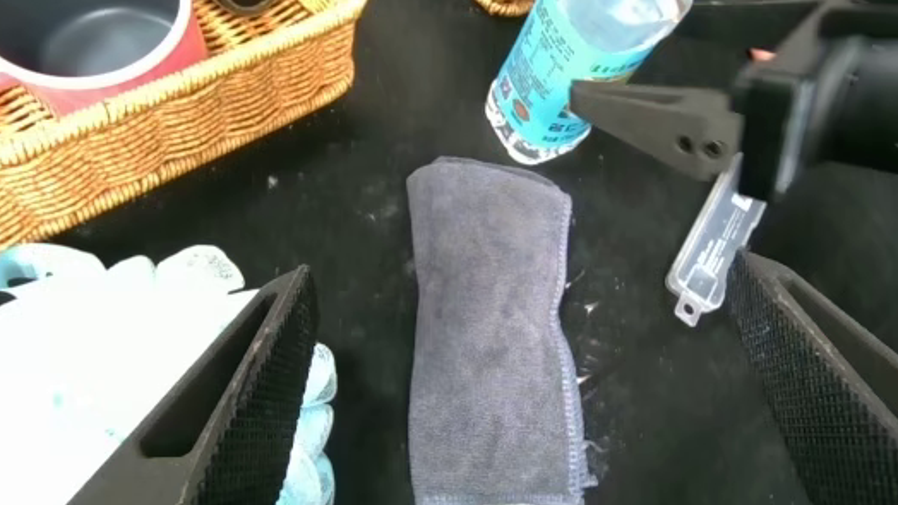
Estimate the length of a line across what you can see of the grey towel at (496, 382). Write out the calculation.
Actual span ≈ 17.3 cm
Endpoints: (480, 162), (505, 503)
Span in the image = √((505 − 480)² + (503 − 162)²) = 342 px
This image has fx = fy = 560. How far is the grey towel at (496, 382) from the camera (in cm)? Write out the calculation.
Depth = focal length × actual span / span in the image = 560 × 17.3 / 342 = 28.3 cm
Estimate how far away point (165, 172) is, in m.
0.279
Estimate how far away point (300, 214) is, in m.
0.300
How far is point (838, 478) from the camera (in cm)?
8.7
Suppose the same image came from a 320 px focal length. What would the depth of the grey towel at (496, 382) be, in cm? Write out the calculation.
Depth = focal length × actual span / span in the image = 320 × 17.3 / 342 = 16.2 cm
